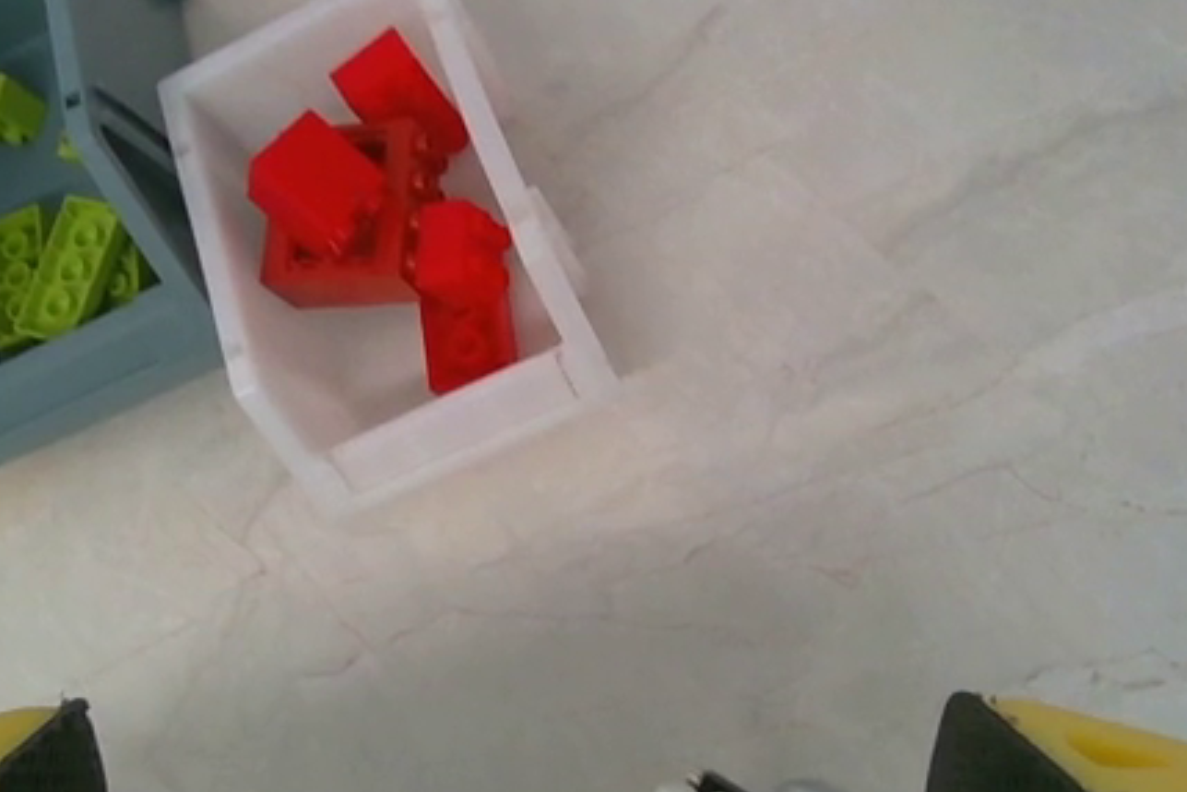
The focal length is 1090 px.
Query: is the white container at (327, 380) more than 10 inches across
A: Yes
B: No
Result: B
Query: Move the white container at (327, 380), not the camera: which way, horizontally, gets it centred in the image?
A: right
B: left
Result: A
